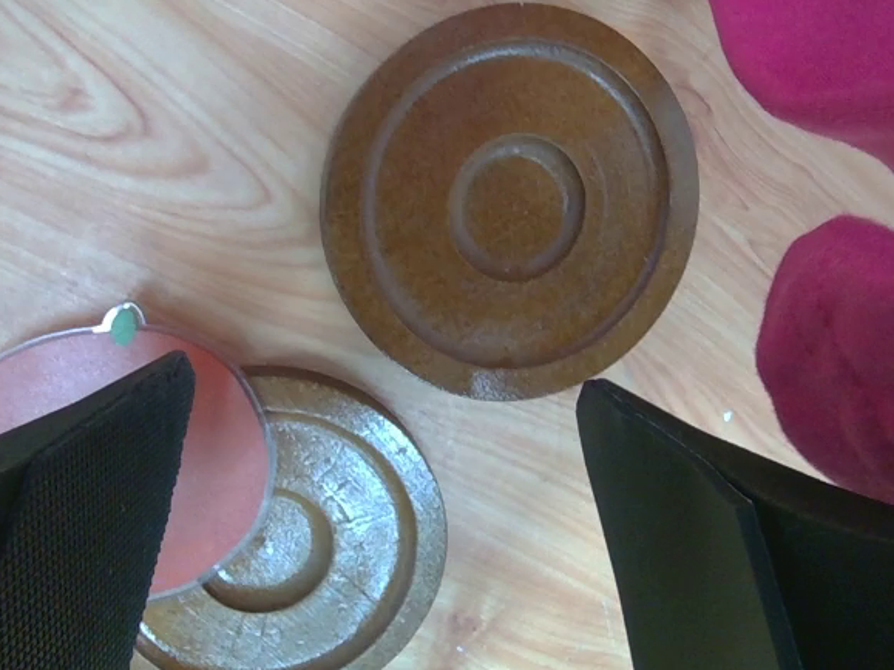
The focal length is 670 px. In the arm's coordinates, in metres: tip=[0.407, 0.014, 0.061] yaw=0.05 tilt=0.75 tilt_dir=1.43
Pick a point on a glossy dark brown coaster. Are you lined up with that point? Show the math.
Glossy dark brown coaster: pixel (318, 601)
Where the gripper would land if lowered straight down: (355, 345)
Error right in the image ≈ -0.011 m
Error up in the image ≈ -0.079 m
Image right, in the arm's axes = (cos(yaw), sin(yaw)) = (cos(0.05), sin(0.05)) = (0.999, 0.050)
Image up, in the arm's axes = (-sin(yaw), cos(yaw)) = (-0.050, 0.999)
Move = error right × image right + error up × image up = -0.011 × (0.999, 0.050) + (-0.079) × (-0.050, 0.999) = (-0.007, -0.079) m
Target = tip + move = (0.407, 0.014) + (-0.007, -0.079) = (0.400, -0.065) m
Length of the move = √((-0.007)² + (-0.079)²) = 0.079 m
Lined up (within 0.02 m)? 0.079 ≥ 0.02, so no
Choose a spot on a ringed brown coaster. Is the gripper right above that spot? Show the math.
Ringed brown coaster: pixel (508, 198)
Where the gripper would land if lowered straight down: (355, 345)
Error right in the image ≈ 0.042 m
Error up in the image ≈ 0.044 m
Image right, in the arm's axes = (cos(yaw), sin(yaw)) = (cos(0.05), sin(0.05)) = (0.999, 0.050)
Image up, in the arm's axes = (-sin(yaw), cos(yaw)) = (-0.050, 0.999)
Move = error right × image right + error up × image up = 0.042 × (0.999, 0.050) + 0.044 × (-0.050, 0.999) = (0.040, 0.046) m
Target = tip + move = (0.407, 0.014) + (0.040, 0.046) = (0.447, 0.060) m
Length of the move = √(0.040² + 0.046²) = 0.061 m
Lined up (within 0.02 m)? 0.061 ≥ 0.02, so no
